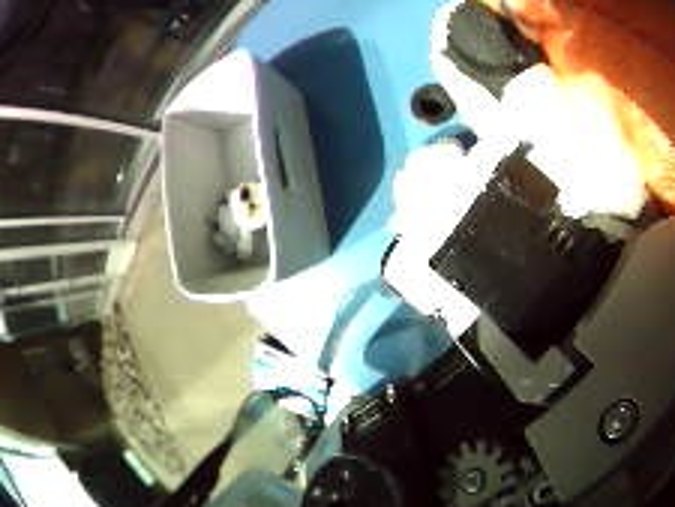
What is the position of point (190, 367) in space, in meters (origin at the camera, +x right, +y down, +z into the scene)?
(-1.566, 1.281, 2.077)

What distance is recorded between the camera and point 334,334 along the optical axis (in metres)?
0.428

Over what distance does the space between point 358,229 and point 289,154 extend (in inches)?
6.36

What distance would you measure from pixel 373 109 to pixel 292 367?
58.5cm

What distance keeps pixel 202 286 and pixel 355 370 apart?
323 mm

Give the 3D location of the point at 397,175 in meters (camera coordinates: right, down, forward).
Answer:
(0.081, -0.104, 0.290)

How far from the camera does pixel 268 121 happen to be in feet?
0.836

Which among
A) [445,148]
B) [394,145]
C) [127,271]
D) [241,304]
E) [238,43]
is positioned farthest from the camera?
[127,271]

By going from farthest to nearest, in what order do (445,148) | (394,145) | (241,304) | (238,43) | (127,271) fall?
(127,271), (241,304), (238,43), (394,145), (445,148)

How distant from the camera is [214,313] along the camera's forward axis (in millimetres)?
1717

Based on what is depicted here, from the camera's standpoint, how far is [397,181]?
0.953ft

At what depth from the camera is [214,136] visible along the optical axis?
1.388ft

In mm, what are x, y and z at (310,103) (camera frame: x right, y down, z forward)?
(-49, -275, 364)

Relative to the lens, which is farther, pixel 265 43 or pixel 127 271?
pixel 127 271

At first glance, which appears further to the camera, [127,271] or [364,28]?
[127,271]

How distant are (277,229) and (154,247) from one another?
2.540 metres

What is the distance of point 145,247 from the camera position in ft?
6.865

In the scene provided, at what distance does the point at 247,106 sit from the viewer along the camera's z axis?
14.71 inches

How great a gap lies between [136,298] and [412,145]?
3626 mm

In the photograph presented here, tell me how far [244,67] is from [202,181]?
0.234m

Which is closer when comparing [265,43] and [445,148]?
[445,148]

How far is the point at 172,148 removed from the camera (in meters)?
0.332

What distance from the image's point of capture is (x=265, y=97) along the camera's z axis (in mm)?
250
